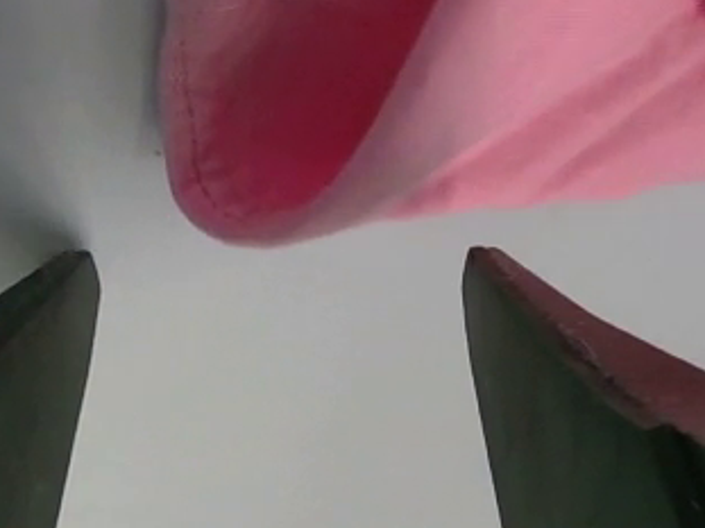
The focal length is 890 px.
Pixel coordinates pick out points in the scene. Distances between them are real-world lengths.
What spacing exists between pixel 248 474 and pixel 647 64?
12.3 cm

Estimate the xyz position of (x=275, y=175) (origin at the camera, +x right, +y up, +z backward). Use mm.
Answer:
(-12, 14, -141)

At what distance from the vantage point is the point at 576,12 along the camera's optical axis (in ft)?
0.424

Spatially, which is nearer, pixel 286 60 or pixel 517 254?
pixel 286 60

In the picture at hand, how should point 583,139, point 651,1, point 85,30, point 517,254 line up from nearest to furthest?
point 85,30 → point 651,1 → point 583,139 → point 517,254

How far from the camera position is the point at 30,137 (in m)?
0.128

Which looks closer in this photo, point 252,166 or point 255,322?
point 252,166

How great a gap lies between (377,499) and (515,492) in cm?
12.2

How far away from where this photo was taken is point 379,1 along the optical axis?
0.133m

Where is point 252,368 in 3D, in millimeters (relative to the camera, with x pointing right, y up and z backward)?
(-20, -21, -186)

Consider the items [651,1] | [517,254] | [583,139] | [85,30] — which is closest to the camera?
[85,30]

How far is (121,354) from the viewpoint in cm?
16.5

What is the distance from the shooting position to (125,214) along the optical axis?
0.477ft

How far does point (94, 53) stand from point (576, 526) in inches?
3.45

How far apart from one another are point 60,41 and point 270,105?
0.110 feet

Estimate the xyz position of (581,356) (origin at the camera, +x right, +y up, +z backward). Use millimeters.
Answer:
(25, -10, -103)

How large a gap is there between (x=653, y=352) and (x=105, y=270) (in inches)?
3.50

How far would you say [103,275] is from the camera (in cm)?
15.2

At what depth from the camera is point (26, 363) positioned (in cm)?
11.2

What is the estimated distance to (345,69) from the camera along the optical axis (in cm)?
13.7

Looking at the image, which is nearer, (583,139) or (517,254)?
(583,139)

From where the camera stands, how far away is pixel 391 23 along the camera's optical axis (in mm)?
136

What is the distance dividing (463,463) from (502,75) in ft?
0.505
